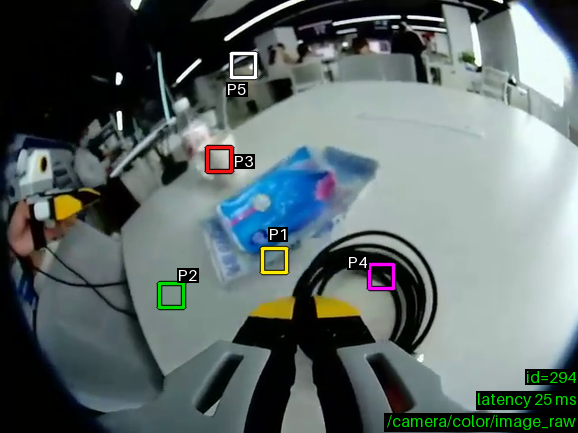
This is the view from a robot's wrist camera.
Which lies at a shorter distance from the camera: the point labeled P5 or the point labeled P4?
point labeled P4

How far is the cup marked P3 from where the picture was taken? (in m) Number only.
0.269

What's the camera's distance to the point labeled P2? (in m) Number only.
0.178

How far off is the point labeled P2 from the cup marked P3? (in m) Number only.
0.206

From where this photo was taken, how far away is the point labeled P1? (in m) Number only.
0.181

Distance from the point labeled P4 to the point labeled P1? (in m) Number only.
0.100

